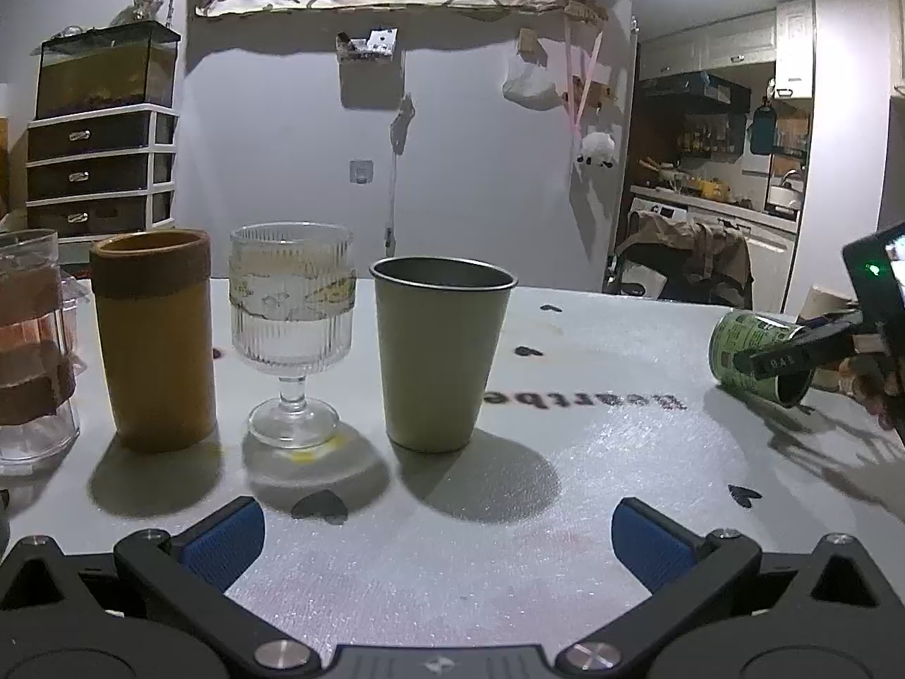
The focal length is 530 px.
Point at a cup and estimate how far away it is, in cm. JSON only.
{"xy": [440, 311], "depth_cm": 26.8}
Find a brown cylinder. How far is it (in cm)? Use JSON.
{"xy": [150, 282], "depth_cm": 24.2}
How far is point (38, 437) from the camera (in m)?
0.248
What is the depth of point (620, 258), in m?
1.356
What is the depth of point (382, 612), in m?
0.197
